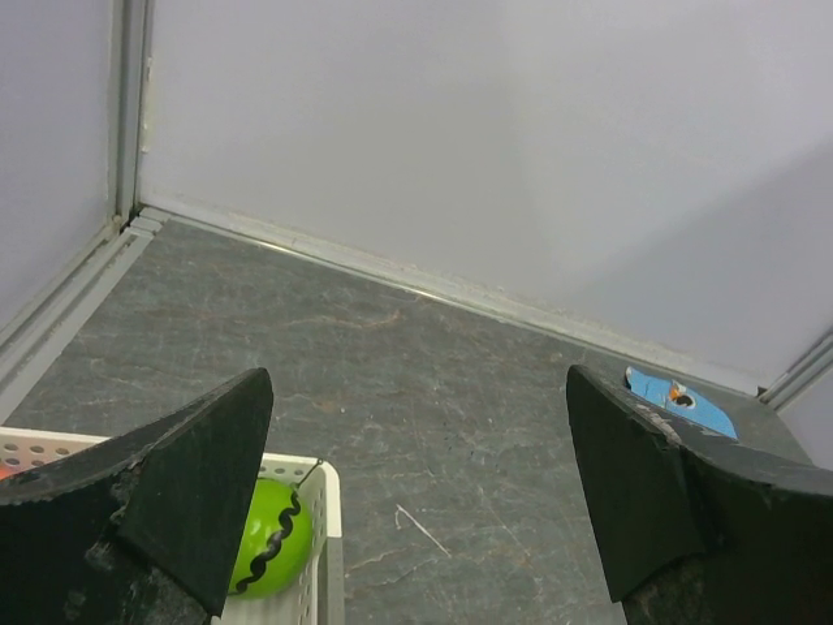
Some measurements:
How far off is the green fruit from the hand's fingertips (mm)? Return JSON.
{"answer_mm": 258}
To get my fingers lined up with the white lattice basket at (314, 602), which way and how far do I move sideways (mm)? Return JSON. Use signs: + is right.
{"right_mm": -72}
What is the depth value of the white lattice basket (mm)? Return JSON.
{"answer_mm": 340}
